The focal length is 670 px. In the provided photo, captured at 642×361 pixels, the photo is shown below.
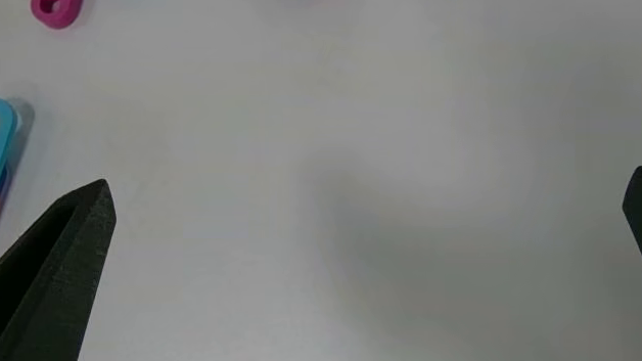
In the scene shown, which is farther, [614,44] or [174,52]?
[174,52]

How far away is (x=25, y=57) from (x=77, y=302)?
20.8 cm

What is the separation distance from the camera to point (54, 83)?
0.275 metres

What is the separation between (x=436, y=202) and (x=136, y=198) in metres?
0.115

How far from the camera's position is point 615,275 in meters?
0.230

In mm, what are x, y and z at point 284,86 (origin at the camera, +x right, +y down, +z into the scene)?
(-14, -36, 261)

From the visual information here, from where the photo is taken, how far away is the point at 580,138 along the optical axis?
0.791 ft

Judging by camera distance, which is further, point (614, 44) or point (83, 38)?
point (83, 38)

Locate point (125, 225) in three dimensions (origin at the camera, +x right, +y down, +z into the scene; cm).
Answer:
(-7.6, 1.8, 25.8)

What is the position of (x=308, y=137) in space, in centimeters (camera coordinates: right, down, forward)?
(-0.5, -1.6, 25.5)

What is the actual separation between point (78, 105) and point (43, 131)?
0.018m

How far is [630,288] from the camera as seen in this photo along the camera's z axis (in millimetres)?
228

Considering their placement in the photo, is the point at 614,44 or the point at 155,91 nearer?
the point at 614,44

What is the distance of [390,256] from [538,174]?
0.200ft

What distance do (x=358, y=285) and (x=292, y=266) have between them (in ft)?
0.083

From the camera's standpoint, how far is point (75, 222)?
106 mm

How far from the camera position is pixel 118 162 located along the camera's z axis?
26.4 centimetres

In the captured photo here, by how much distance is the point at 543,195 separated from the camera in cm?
23.9

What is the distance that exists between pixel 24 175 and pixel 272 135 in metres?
0.103

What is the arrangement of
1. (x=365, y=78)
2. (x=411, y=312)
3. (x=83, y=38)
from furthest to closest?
1. (x=83, y=38)
2. (x=365, y=78)
3. (x=411, y=312)

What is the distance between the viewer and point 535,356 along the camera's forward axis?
0.227m

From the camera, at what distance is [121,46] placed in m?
0.274

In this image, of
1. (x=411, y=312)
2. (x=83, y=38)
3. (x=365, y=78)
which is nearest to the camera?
(x=411, y=312)
